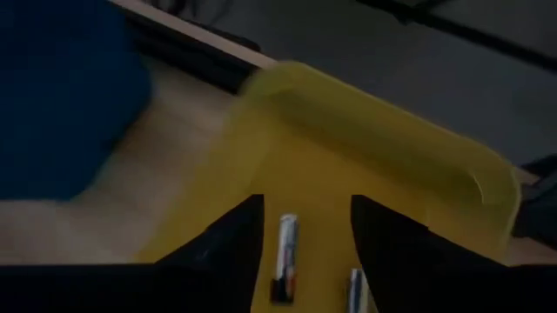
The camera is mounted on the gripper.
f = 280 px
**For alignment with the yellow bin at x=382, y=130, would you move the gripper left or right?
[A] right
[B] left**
A

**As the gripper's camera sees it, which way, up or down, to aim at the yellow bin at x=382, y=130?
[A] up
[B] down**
A

